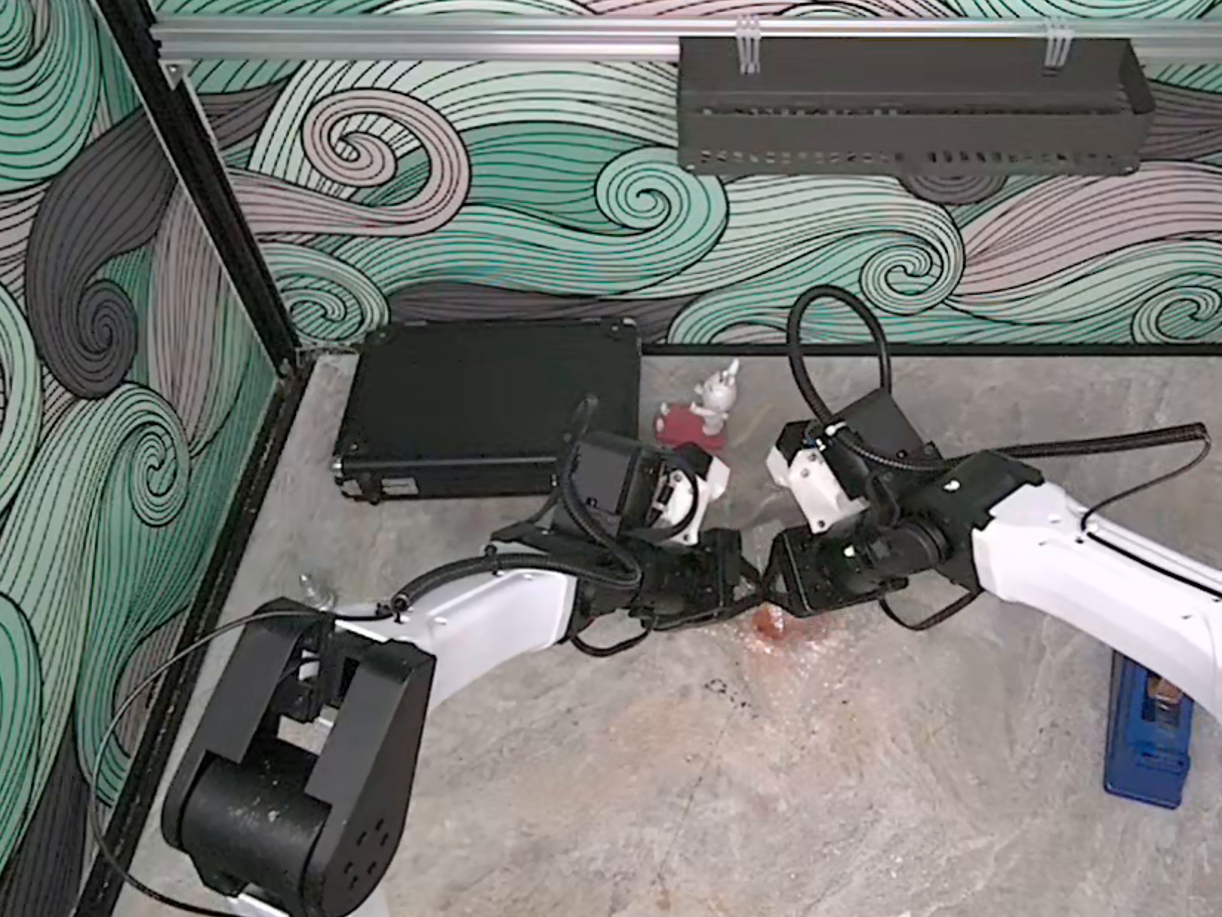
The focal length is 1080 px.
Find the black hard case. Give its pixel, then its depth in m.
(424, 415), 1.163 m
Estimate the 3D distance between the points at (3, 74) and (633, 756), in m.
0.73
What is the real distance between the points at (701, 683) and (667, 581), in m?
0.19
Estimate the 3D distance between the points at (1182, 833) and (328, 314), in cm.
102.8
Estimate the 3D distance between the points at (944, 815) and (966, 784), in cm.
3.4
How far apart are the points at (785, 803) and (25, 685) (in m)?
0.61
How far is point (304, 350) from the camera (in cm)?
126.3
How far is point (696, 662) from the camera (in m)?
0.98
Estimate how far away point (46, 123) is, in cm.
86.6
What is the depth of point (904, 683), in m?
0.97
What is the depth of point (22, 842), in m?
0.83
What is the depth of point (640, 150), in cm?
108.1
